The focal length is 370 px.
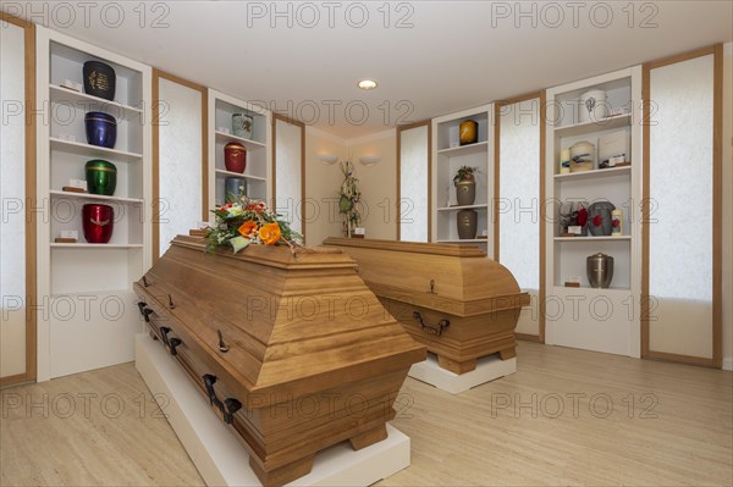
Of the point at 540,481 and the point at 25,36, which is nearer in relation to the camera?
the point at 540,481

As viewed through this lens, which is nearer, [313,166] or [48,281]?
[48,281]

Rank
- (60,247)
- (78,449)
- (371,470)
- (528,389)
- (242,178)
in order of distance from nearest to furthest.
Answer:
1. (371,470)
2. (78,449)
3. (528,389)
4. (60,247)
5. (242,178)

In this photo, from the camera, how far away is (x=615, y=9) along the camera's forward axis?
246cm

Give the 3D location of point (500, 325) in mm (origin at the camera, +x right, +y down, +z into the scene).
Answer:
(903, 553, 2525)

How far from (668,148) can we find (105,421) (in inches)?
170

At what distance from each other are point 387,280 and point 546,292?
71.8 inches

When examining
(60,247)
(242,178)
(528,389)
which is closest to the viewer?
(528,389)

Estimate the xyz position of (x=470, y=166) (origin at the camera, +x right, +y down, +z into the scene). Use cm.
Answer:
(128, -95, 460)

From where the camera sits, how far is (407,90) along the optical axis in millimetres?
3771

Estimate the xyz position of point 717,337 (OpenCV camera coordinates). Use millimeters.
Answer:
(2632, 705, 2803)

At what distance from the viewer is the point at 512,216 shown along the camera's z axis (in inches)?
154

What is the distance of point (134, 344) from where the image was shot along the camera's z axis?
9.70 feet

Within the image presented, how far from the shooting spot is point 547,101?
3656 millimetres

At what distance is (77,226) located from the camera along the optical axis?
9.83 feet

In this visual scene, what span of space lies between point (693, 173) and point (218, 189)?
430 cm

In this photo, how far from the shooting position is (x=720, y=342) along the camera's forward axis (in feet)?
9.20

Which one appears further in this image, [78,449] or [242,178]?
[242,178]

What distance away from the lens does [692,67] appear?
2.96 metres

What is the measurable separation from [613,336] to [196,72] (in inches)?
170

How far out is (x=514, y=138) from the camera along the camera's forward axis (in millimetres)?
3889

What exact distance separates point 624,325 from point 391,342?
2775 millimetres

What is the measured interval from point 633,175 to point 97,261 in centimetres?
459
